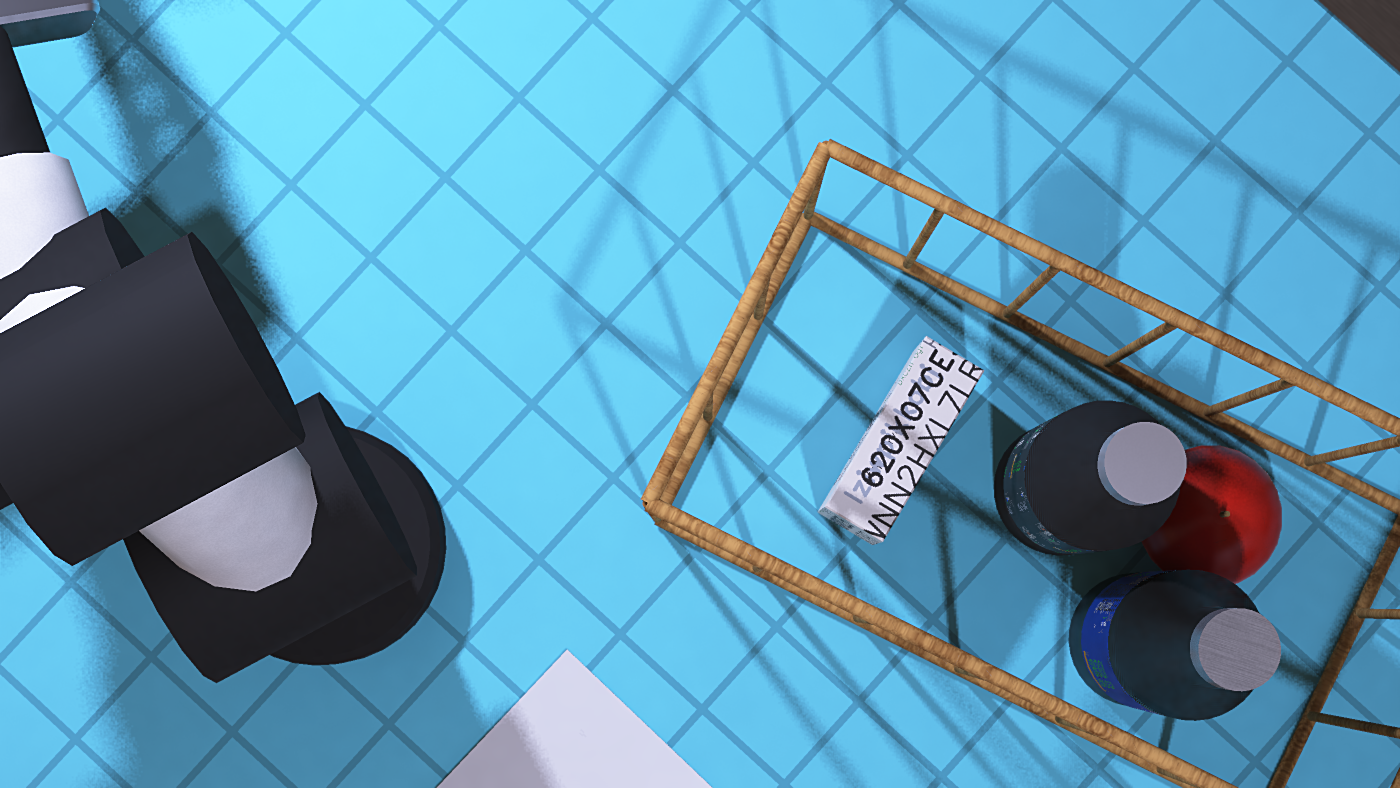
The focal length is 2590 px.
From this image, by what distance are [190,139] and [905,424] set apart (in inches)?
14.04

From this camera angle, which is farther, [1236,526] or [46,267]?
[1236,526]

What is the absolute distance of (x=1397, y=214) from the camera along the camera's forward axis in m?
1.186

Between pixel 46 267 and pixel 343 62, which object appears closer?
pixel 46 267

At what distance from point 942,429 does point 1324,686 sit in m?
0.218

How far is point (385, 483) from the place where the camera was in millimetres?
1143

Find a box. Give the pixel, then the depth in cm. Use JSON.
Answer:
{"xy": [901, 441], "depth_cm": 110.7}

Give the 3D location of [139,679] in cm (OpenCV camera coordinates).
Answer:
(-25.3, 12.9, 117.1)

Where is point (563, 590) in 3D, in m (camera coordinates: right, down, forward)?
(-0.062, 0.089, 1.174)

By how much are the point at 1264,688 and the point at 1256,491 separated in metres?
0.103

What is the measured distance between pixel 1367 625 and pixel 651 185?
0.381 meters

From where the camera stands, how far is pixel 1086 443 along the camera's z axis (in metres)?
1.004

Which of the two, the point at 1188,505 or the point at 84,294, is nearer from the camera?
the point at 84,294

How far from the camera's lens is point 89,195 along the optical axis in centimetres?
118.9

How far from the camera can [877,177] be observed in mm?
996

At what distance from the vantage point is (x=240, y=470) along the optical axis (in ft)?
2.859

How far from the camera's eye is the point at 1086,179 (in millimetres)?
1188

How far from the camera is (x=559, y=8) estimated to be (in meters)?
1.195
